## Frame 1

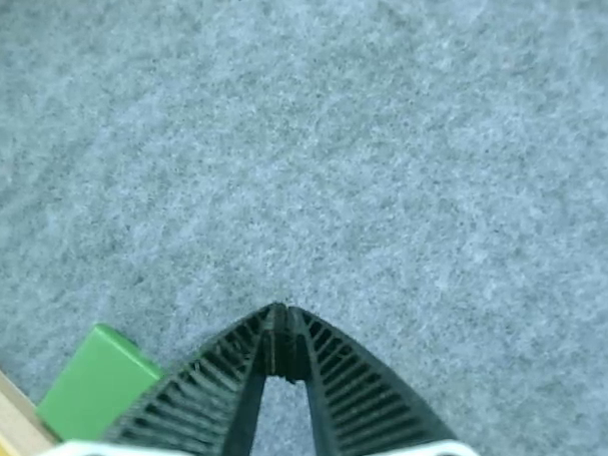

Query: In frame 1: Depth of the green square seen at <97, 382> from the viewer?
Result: 15.1 centimeters
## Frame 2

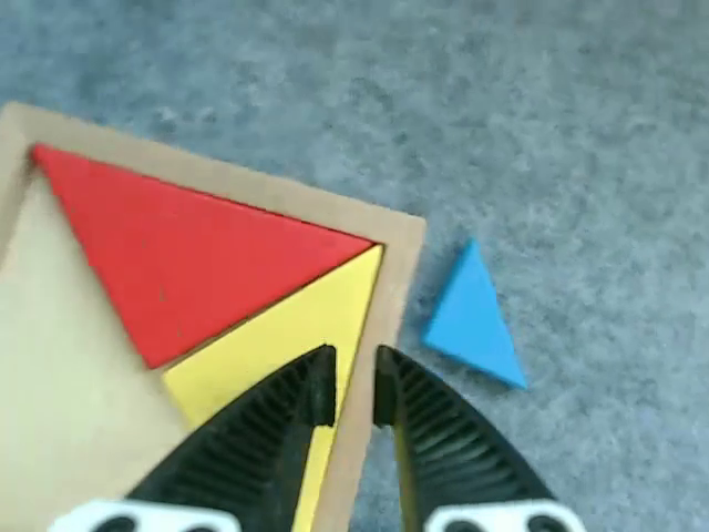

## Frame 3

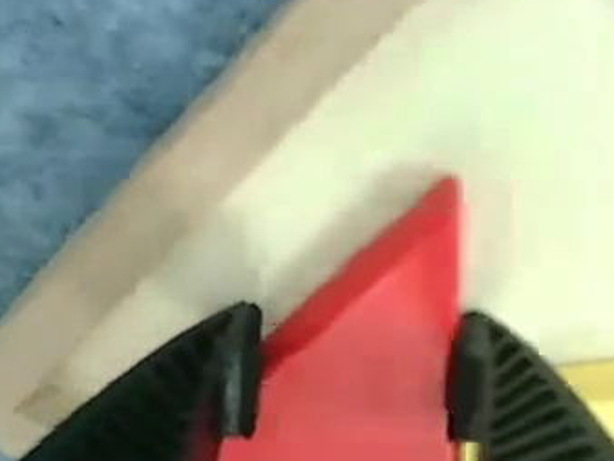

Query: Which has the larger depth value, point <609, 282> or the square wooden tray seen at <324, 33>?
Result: point <609, 282>
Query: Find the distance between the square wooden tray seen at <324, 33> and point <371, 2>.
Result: 0.6 centimeters
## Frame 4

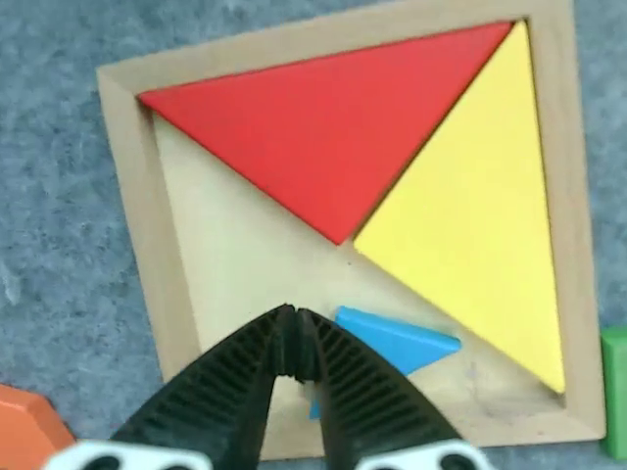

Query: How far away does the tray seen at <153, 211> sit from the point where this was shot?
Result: 12.8 centimeters
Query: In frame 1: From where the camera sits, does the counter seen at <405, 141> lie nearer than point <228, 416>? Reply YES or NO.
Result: NO
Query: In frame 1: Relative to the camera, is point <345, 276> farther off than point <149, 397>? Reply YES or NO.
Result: YES
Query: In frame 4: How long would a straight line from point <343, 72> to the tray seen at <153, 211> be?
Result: 6.6 centimeters
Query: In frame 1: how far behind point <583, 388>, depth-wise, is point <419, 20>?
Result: 4.1 centimeters
